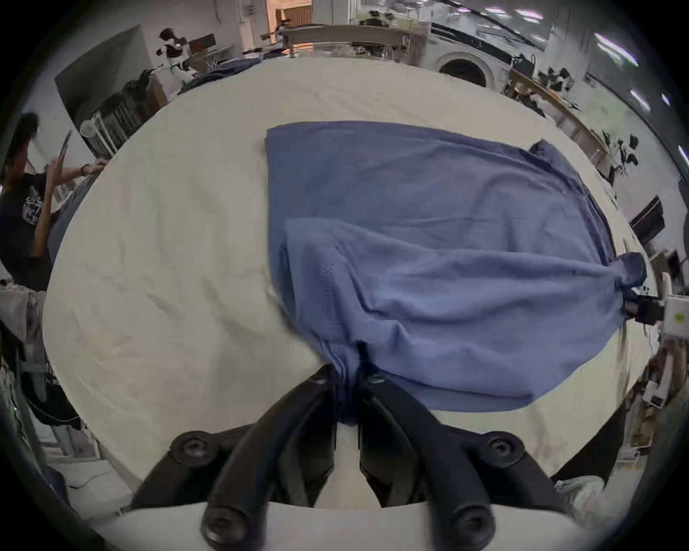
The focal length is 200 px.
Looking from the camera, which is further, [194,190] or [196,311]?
[194,190]

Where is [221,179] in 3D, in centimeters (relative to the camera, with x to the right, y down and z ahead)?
(-12.4, -9.8, 16.7)

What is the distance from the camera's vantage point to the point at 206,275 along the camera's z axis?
13.0 centimetres

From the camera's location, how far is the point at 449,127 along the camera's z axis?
234mm

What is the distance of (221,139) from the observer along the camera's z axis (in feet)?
0.651

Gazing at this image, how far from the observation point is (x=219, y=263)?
5.33 inches

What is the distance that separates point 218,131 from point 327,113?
161mm

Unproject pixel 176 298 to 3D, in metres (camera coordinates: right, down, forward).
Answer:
(-0.129, 0.018, 0.122)

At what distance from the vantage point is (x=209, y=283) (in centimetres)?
13.0

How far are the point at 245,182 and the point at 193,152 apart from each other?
0.135 metres

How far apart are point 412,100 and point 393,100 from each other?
45 mm

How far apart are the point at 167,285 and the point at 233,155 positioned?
15.5 cm

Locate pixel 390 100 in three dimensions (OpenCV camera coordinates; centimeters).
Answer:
(7.8, -29.9, 25.9)

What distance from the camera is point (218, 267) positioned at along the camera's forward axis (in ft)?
0.442

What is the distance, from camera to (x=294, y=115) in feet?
0.720

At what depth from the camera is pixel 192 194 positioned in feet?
0.523

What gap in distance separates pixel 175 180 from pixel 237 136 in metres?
0.095

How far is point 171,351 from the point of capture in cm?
11.3

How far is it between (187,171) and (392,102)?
0.326 m

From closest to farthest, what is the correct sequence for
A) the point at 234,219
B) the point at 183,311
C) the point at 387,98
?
the point at 183,311
the point at 234,219
the point at 387,98

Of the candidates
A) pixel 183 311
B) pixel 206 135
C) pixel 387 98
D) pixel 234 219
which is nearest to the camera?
pixel 183 311

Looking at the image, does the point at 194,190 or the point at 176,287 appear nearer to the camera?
the point at 176,287

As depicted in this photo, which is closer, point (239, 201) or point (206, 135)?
point (239, 201)
